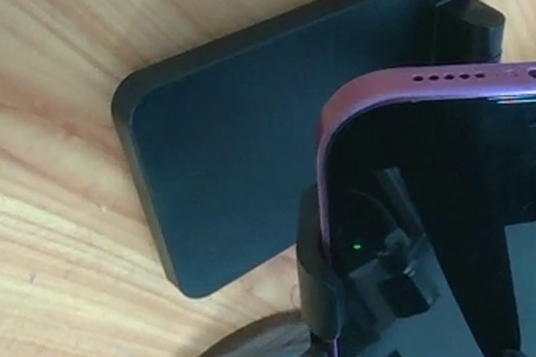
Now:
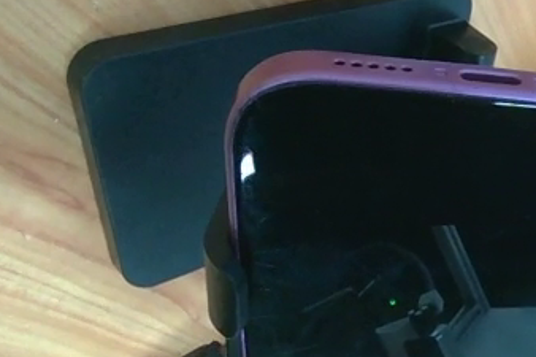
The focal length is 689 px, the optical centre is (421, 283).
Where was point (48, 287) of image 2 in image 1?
[120, 259]
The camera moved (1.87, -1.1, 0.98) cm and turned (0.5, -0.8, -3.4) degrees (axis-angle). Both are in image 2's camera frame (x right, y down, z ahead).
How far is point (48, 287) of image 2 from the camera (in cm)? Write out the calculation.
Same point in image 1: (120, 259)
Lens distortion: small
With the camera's turn undone = (120, 259) rotated by (-0.5, 0.8, 3.4) degrees = (133, 248)
Disparity in x = 133 − 48 = 85 px
Pixels from centre = 133 − 421 = -288 px
Depth = (focal length × move right − pixels from centre × move ahead) ÷ disparity = (689 × 1.87 − (-288) × 0.98) ÷ 85 = (1288.43 − (-282.24)) ÷ 85 = 1570.67 ÷ 85 = 18.5 cm
